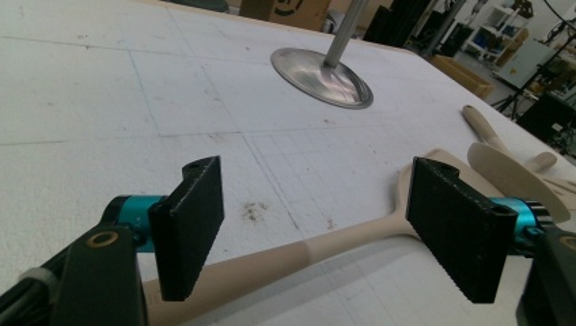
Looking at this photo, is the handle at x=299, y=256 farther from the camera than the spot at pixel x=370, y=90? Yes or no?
No.
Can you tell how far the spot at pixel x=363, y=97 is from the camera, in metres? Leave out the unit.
0.392
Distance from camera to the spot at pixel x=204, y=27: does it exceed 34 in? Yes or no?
No.
